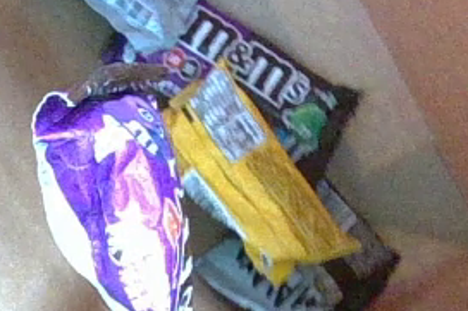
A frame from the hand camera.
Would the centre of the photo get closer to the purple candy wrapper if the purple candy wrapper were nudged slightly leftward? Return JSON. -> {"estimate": "no"}
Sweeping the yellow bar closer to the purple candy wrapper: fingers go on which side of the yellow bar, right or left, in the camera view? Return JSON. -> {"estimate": "right"}
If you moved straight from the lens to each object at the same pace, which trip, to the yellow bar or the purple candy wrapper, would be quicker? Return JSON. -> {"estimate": "the purple candy wrapper"}
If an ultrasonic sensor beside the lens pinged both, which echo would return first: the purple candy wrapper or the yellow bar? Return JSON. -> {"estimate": "the purple candy wrapper"}
